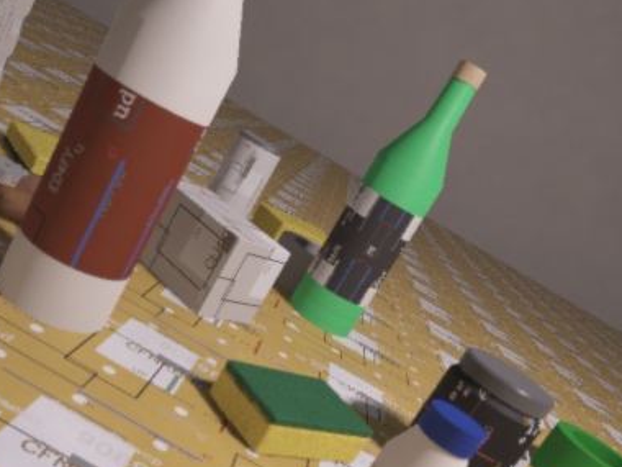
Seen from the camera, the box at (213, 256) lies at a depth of 0.607 m.
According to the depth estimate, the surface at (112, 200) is 0.432 m from the camera.
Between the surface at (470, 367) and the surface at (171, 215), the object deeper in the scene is the surface at (171, 215).
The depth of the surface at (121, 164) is 0.428 m.
